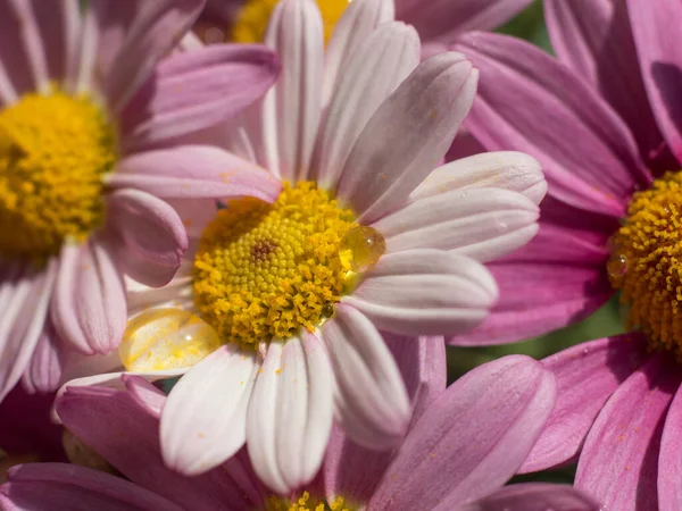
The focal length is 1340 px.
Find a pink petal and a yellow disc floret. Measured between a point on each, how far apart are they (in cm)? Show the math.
Pink petal: pixel (560, 108), depth ≈ 11.6 cm
Yellow disc floret: pixel (272, 265), depth ≈ 11.2 cm
Offset across the image ≈ 2.8 cm
Depth offset = 11.6 − 11.2 = 0.4 cm
Straight-line distance = √(offset across the image² + depth offset²) = √(2.8² + 0.4²) = 2.8 cm
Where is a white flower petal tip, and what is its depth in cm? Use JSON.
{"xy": [425, 293], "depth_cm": 10.2}
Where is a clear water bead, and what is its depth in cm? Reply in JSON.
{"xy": [166, 341], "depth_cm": 11.4}
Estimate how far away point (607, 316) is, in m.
0.133
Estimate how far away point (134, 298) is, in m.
0.117
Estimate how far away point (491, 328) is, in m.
0.115
